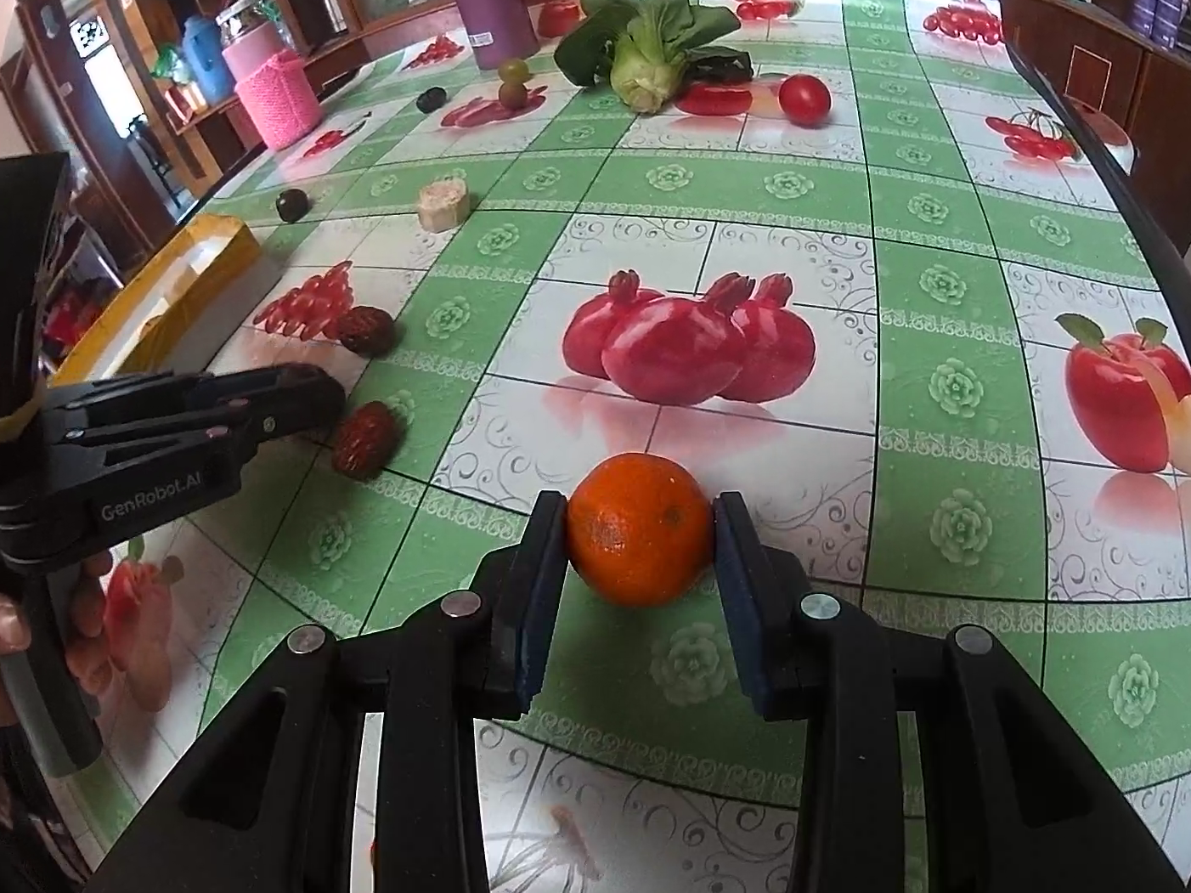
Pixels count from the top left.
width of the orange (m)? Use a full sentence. A gripper closing on the orange needs an opening of about 0.032 metres.
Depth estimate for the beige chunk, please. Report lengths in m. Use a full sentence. The range from the camera to the beige chunk is 0.241 metres.
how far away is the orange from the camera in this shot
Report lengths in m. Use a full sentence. The distance between the lens and the orange is 0.105 metres.
